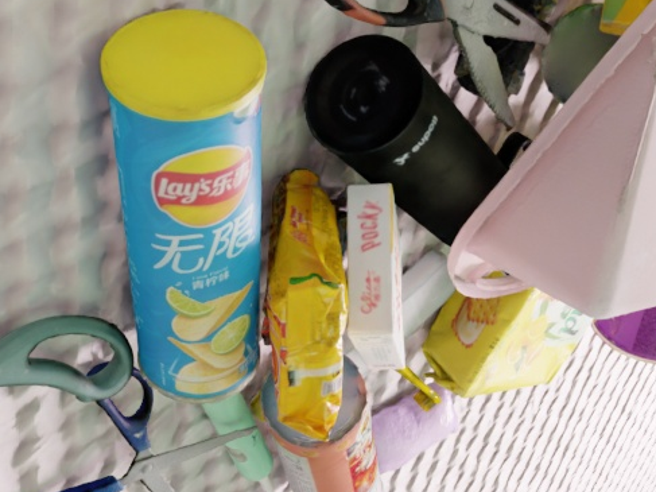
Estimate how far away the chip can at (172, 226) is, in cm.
61.4
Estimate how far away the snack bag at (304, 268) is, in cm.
76.6
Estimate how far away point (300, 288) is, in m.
0.66
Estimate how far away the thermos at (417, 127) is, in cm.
75.6
